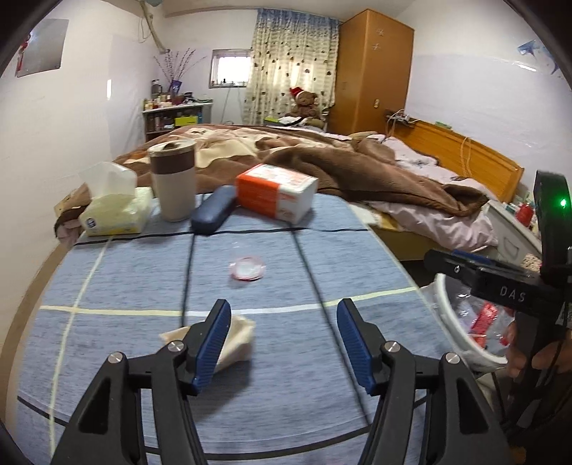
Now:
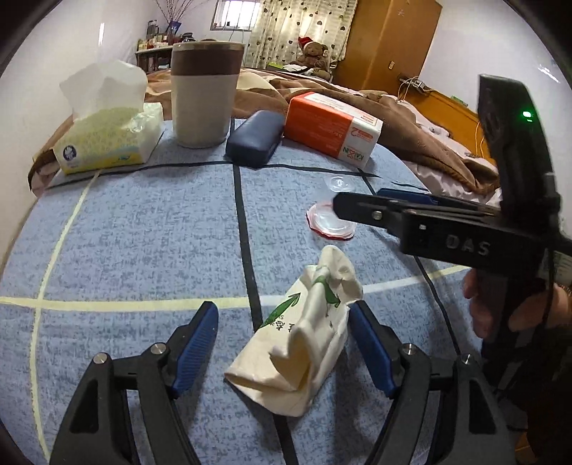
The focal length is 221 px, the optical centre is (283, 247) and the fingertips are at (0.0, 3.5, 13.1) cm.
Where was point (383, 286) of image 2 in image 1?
[270, 311]
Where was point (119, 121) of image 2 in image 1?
[121, 205]
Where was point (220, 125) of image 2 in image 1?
[187, 204]
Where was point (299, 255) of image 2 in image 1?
[217, 290]
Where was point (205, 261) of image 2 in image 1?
[163, 292]
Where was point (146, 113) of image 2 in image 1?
[138, 198]
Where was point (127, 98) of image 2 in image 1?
[125, 187]
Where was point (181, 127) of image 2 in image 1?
[162, 207]
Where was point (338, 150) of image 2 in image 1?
[274, 212]
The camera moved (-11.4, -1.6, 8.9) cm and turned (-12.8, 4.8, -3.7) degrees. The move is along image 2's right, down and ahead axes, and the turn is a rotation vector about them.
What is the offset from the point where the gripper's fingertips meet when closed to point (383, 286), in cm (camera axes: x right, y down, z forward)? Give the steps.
Match in image 1: (270, 311)
Lens distortion: too large to triangulate
Estimated depth ≈ 15.8 cm
Right of the camera ≈ 7.9 cm
Down from the camera ≈ 3.1 cm
Offset = (right, down, depth) - fingertips = (7.9, 3.1, 15.8) - (0.0, 3.5, 13.1) = (7.9, -0.4, 2.7) cm
If I closed now, would that point be between the fingertips? no
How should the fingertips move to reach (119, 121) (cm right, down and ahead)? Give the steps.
Match in image 1: (121, 205)
Lens distortion: too large to triangulate
Estimated depth ≈ 15.6 cm
Right of the camera ≈ -17.4 cm
Down from the camera ≈ -13.4 cm
Offset = (right, down, depth) - fingertips = (-17.4, -13.4, 15.6) - (0.0, 3.5, 13.1) = (-17.4, -16.9, 2.5) cm
If I closed now, would that point be between the fingertips? no
